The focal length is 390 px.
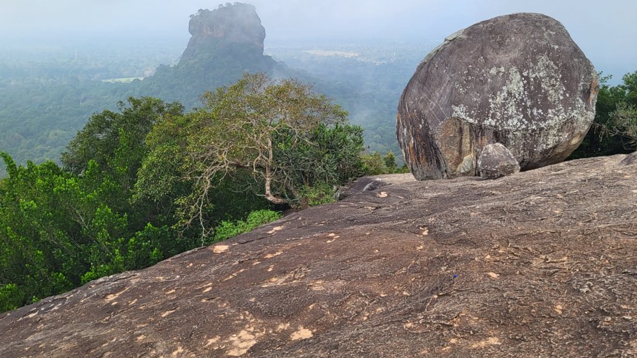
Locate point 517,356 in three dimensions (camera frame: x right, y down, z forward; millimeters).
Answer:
(2195, 1951, 4225)

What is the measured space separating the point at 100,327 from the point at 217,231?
9.12m

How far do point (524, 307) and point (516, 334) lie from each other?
0.46 meters

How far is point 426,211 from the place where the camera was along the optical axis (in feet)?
28.4

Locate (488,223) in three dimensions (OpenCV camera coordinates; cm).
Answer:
(320, 83, 716)

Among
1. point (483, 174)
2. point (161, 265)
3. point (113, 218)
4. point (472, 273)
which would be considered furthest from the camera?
point (113, 218)

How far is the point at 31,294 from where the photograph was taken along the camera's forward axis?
14.0 m

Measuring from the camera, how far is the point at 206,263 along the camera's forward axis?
8.30 m

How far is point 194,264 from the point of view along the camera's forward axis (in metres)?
8.35

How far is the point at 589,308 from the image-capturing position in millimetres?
4481

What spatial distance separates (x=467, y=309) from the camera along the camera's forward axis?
5.06 meters

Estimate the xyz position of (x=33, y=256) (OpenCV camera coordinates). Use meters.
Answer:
(-9.89, 2.69, 14.68)

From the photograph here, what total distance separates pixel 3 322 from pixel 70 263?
24.5 ft

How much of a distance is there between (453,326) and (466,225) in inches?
112

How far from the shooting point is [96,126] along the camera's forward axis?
992 inches

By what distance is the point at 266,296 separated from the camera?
6.51m

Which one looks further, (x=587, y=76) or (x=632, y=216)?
(x=587, y=76)

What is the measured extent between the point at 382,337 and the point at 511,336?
1549 mm

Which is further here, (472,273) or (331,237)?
(331,237)

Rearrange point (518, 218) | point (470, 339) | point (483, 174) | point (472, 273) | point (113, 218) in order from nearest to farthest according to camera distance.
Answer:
point (470, 339), point (472, 273), point (518, 218), point (483, 174), point (113, 218)

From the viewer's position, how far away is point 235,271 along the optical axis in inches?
300

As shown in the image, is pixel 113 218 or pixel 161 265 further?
pixel 113 218

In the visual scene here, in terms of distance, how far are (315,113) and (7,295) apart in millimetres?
12032
